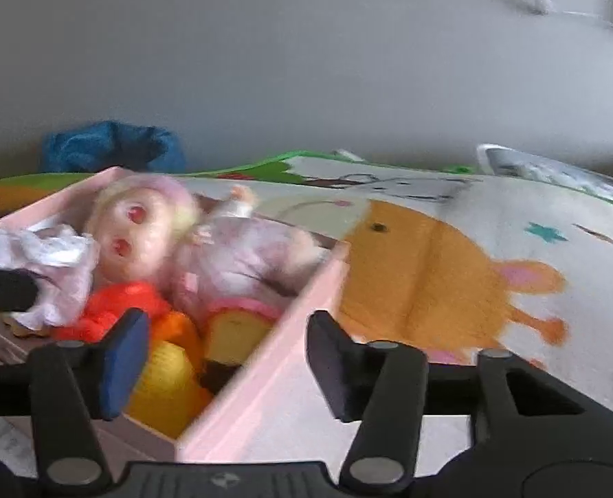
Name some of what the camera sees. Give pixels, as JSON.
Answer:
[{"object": "box", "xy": [260, 395]}]

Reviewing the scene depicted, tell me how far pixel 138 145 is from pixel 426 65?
0.660m

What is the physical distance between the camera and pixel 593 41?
87.9 cm

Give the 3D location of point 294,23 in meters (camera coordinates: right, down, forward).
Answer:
(-0.015, -0.465, 0.997)

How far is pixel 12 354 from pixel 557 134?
1.064 metres

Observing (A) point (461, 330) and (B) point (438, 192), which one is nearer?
(A) point (461, 330)

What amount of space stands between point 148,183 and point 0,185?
10.60 inches

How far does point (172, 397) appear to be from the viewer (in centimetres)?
22.9

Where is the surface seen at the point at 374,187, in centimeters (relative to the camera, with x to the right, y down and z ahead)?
(9.2, -8.1, 68.6)

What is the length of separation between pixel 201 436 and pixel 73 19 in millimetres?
1215

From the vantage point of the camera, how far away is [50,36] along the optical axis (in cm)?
110.7

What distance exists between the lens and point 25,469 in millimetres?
208

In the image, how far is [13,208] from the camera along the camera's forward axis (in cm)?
41.7

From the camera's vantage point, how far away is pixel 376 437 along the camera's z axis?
68 millimetres

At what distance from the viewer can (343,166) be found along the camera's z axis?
2.675ft

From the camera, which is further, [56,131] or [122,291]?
[56,131]

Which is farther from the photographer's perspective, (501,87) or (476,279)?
(501,87)

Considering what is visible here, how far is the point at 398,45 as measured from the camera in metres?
0.975
